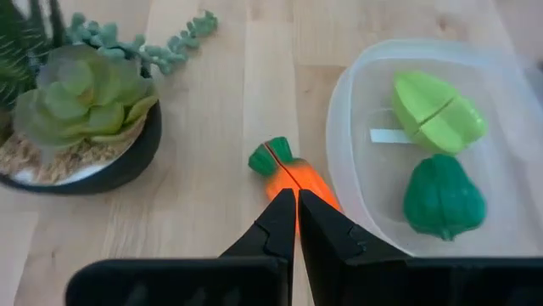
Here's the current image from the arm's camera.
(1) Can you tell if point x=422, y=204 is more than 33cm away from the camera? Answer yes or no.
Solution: No.
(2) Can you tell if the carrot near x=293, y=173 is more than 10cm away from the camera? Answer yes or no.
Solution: Yes.
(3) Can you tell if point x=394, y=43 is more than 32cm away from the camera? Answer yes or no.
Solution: No.
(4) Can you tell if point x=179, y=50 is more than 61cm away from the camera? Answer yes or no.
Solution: No.
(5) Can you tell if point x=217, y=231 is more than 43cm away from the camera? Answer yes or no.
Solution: No.
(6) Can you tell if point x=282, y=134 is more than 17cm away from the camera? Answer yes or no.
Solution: Yes.
